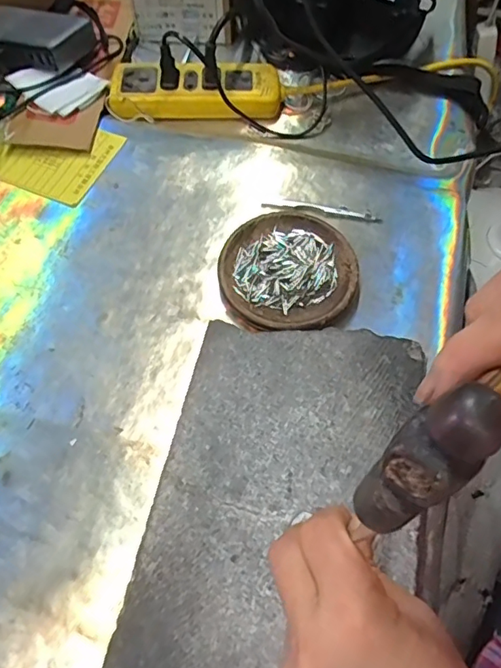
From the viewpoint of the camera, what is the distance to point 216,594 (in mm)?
283

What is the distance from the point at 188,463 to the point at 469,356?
198mm

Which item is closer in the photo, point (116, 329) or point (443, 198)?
point (116, 329)

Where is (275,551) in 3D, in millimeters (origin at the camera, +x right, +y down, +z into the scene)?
(11, 98, 235)

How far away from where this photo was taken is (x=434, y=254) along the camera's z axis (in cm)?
45.3

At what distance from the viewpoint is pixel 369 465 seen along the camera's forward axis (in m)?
0.315

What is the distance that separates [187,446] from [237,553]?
0.068 meters

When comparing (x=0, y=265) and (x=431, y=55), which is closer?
(x=0, y=265)

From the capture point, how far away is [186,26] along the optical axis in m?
0.593

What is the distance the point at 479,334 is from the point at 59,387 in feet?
1.069

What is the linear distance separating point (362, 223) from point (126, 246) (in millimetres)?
212

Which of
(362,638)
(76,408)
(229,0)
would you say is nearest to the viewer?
(362,638)

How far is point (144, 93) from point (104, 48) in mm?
100

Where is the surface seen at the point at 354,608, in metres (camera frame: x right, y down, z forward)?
(0.040, 0.105, 0.199)

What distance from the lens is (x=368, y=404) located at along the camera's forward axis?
33.3 cm

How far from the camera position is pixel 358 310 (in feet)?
1.404

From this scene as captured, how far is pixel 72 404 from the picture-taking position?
395 millimetres

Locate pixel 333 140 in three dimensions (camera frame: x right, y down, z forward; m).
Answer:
(0.084, -0.197, 0.533)

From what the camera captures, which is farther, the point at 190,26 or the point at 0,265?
the point at 190,26

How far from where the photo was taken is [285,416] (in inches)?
13.02

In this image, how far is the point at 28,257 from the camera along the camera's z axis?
0.459 meters

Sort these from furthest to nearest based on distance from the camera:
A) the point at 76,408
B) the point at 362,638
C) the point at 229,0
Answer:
the point at 229,0
the point at 76,408
the point at 362,638
